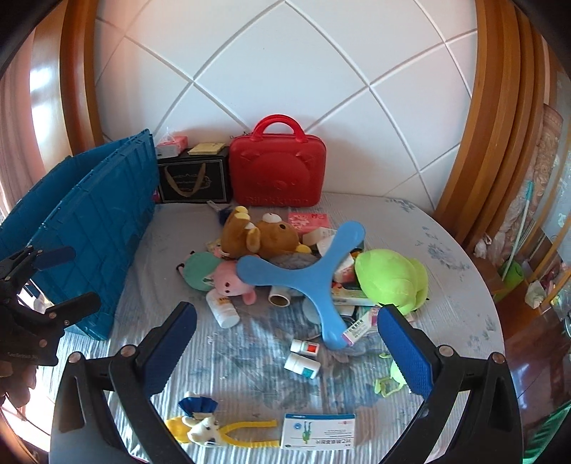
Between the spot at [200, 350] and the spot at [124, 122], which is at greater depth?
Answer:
The spot at [124, 122]
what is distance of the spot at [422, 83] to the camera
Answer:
520 millimetres
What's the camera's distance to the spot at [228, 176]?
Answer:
691 millimetres
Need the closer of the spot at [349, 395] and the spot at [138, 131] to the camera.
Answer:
The spot at [349, 395]
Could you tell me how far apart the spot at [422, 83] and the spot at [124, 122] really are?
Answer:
1158 millimetres
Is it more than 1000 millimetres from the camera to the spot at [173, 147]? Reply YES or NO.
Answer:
NO
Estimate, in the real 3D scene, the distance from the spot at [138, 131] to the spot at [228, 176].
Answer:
454 millimetres
